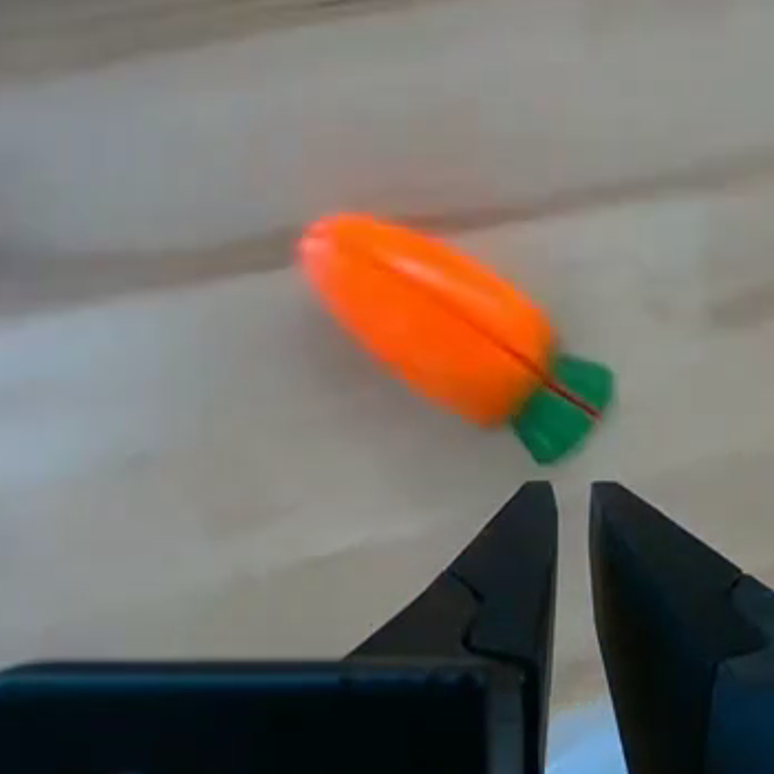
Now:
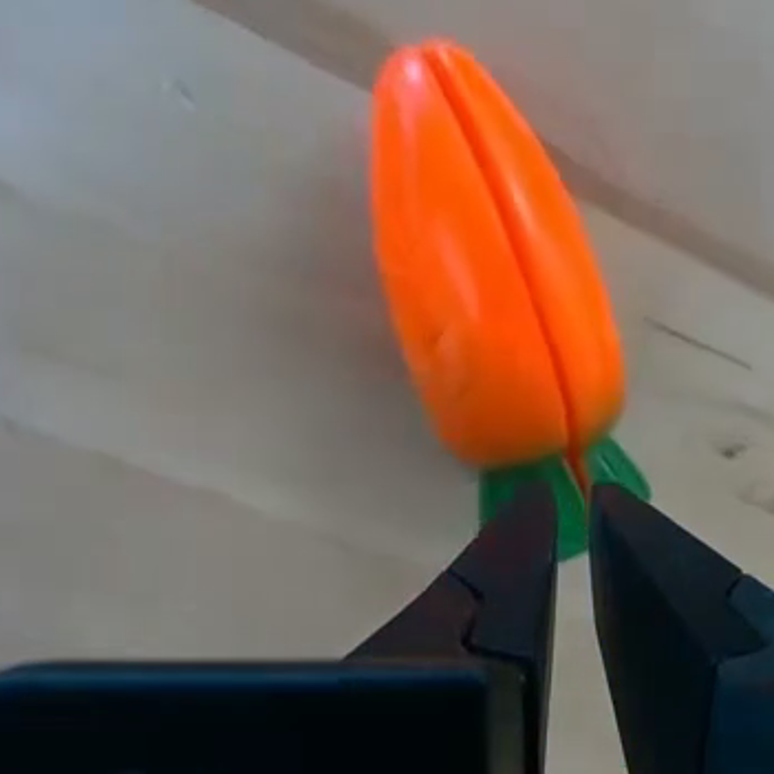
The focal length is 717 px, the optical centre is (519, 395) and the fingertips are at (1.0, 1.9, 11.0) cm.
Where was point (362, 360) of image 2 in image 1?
[403, 409]
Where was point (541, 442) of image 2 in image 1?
[524, 390]
